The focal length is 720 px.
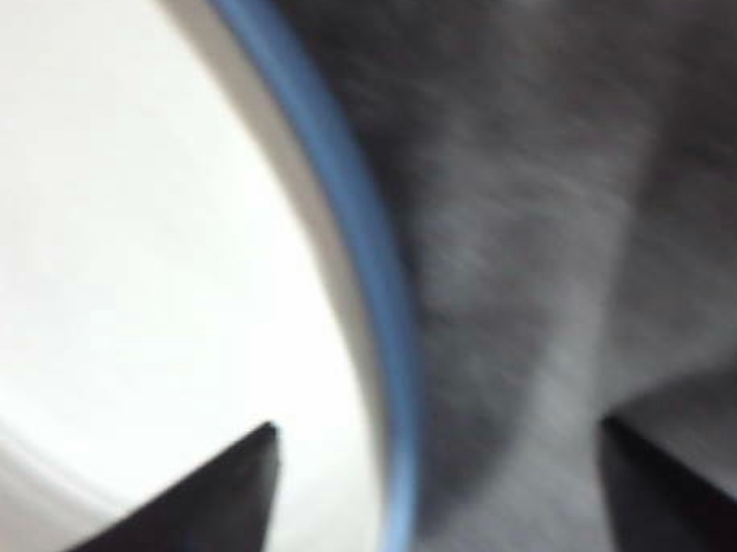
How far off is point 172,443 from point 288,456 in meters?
0.039

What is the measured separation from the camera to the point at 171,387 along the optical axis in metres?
0.171

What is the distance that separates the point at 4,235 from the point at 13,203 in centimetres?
1.3

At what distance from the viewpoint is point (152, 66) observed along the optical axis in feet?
0.388

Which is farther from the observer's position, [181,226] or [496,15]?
[181,226]

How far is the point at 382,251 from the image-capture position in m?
0.117

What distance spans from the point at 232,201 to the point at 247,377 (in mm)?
43

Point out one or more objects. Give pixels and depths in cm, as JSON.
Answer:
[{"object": "white plate", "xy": [103, 206], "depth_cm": 14.8}]

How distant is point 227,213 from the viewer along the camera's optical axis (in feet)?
0.420

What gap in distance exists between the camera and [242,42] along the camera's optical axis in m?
0.102

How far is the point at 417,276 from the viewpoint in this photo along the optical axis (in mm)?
131

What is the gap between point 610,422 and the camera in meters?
0.115

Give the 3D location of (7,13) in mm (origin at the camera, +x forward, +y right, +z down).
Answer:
(132, -62, -45)

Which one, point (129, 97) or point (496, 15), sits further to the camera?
point (129, 97)

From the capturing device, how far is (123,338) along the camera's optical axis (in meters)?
0.171

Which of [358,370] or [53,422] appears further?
[53,422]

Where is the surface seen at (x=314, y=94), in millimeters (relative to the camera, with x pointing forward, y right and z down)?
(110, -8, -27)

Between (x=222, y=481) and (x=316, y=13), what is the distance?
0.240 feet
